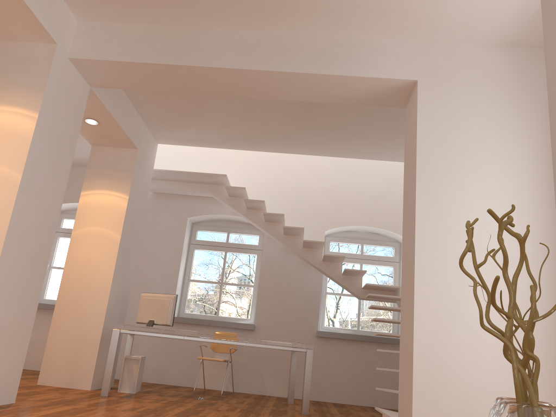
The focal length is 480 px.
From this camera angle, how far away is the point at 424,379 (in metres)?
3.47

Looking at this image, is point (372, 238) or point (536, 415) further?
point (372, 238)

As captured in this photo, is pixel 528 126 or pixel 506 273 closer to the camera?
pixel 506 273

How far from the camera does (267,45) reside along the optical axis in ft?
14.3

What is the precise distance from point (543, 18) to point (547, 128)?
2455 mm

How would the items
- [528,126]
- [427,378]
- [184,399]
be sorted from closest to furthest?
[427,378] < [528,126] < [184,399]

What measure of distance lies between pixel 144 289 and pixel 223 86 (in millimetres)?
4292

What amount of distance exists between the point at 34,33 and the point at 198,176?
11.1 ft

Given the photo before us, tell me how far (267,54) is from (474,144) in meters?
1.95

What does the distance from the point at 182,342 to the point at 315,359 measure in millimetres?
2056

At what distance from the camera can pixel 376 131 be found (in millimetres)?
6057

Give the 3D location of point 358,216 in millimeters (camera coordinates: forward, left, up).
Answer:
(7935, -1329, -139)

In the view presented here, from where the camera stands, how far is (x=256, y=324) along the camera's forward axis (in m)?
7.49

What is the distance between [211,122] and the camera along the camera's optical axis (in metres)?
6.26

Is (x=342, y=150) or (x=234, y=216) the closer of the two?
(x=342, y=150)

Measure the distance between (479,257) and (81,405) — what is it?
3.59 metres

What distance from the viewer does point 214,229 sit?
27.2 ft

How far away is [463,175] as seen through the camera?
12.8 ft

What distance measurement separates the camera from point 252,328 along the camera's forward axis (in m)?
7.39

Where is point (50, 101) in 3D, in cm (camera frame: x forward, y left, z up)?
(417, 197, 93)

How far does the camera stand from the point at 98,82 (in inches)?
188

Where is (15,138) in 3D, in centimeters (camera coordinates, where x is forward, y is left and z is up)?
(395, 215, 58)

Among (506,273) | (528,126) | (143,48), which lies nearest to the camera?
(506,273)
